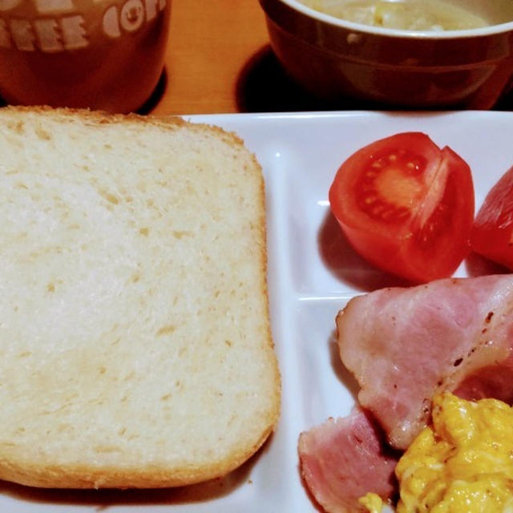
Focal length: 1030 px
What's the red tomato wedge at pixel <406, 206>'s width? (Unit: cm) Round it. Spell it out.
five centimetres

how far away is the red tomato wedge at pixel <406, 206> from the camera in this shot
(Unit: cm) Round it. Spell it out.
thirty-eight centimetres

